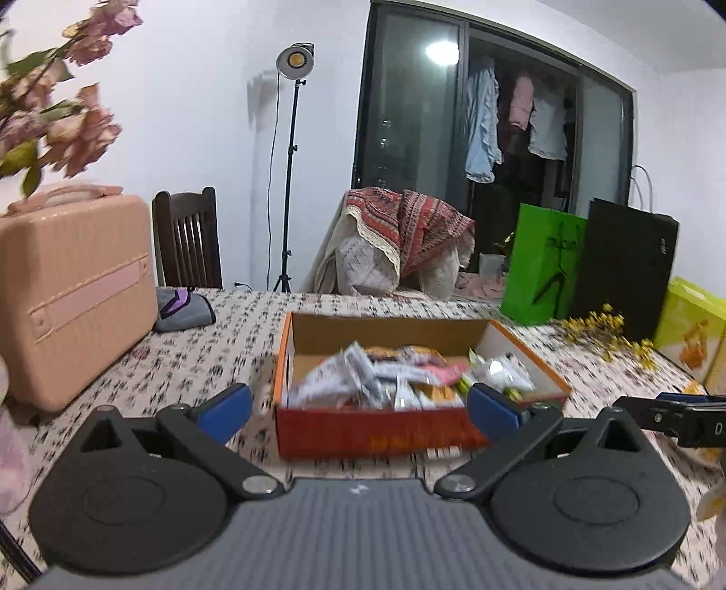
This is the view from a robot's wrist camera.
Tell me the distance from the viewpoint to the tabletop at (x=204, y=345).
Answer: Approx. 50.2 centimetres
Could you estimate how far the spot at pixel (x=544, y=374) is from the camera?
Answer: Approx. 38.3 centimetres
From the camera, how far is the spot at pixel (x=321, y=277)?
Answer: Approx. 136.8 centimetres
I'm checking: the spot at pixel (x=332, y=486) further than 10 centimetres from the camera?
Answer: No
